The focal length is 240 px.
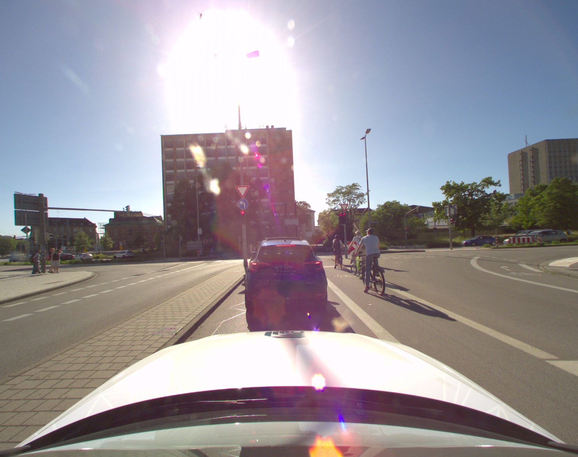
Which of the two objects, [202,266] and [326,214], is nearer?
[202,266]

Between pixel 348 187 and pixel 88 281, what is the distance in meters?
63.7

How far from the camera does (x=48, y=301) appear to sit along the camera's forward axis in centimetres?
710

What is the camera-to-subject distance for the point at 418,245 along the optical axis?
42.1 meters

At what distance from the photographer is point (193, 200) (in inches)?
1961

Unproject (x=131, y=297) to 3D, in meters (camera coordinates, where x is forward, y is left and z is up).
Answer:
(7.01, 4.71, -2.02)

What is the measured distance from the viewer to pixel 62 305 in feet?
21.0

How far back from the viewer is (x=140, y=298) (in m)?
6.80

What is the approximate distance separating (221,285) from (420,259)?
12.9m

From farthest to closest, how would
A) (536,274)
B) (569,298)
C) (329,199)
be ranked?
(329,199), (536,274), (569,298)

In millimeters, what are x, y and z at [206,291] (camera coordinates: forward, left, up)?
(6720, 2334, -1750)

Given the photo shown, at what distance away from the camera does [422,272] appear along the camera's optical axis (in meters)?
10.6

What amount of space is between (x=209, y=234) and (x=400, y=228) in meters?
38.0

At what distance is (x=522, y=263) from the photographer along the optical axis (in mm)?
12262

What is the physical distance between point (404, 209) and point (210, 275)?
38.8m

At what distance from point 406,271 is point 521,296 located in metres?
4.63

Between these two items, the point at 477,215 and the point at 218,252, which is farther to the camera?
the point at 218,252

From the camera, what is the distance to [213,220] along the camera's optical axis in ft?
162

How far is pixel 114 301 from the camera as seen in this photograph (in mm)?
6547

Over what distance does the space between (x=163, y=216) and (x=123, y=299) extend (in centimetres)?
8035

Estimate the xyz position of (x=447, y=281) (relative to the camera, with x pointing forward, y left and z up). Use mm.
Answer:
(8448, -5368, -1785)

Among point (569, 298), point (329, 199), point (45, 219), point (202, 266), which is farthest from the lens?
point (329, 199)

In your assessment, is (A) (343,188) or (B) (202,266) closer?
(B) (202,266)
